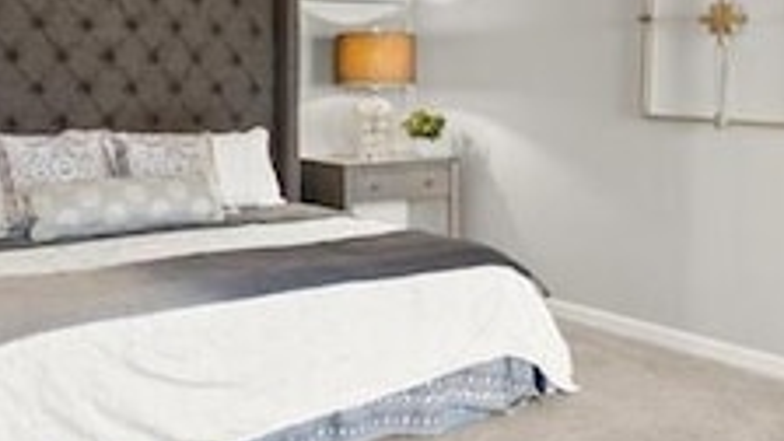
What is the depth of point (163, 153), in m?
4.35
